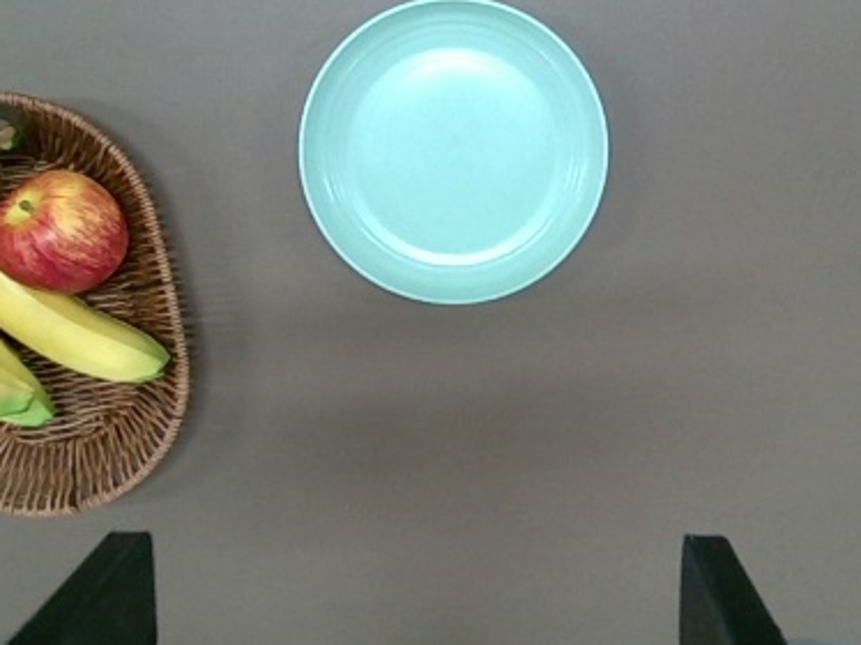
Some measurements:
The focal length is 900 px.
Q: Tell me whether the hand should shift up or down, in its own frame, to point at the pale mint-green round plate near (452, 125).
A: Up
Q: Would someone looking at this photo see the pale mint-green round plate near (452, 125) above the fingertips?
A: Yes
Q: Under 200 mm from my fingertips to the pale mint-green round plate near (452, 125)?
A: No
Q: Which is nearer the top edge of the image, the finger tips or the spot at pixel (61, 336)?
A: The spot at pixel (61, 336)
